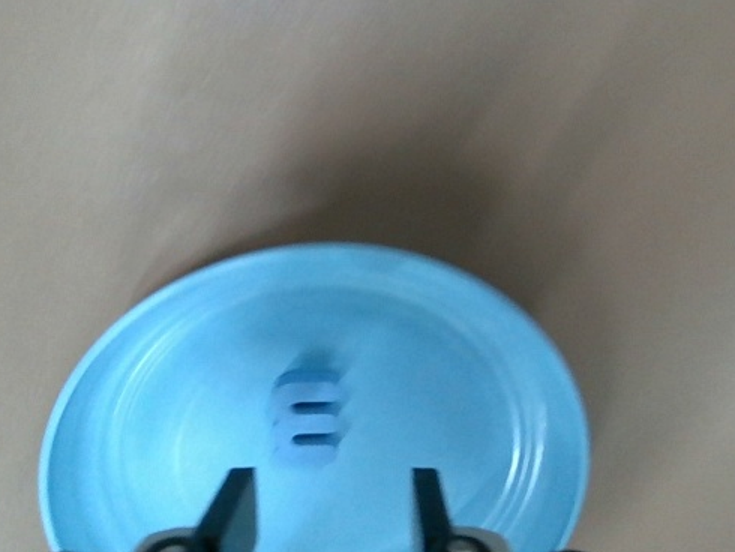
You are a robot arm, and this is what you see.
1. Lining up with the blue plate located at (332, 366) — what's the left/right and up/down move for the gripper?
Roughly 0.3 cm to the left and 2.6 cm up.
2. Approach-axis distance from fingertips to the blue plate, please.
Close to 5.0 cm.
